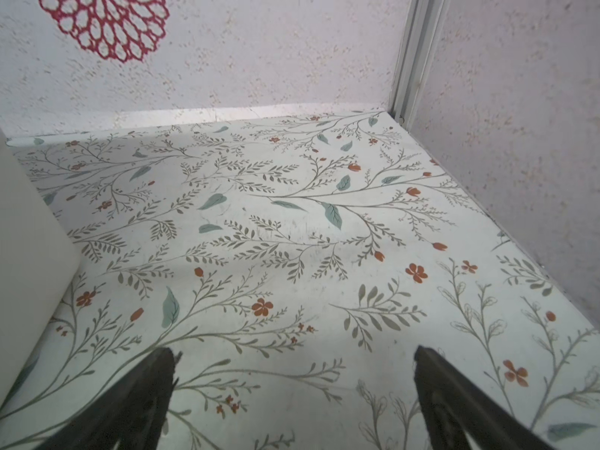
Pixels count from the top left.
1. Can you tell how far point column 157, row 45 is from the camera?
374 millimeters
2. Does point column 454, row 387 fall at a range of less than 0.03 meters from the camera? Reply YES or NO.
NO
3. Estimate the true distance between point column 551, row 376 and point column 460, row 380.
142 millimeters
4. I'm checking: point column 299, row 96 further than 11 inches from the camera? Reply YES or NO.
YES
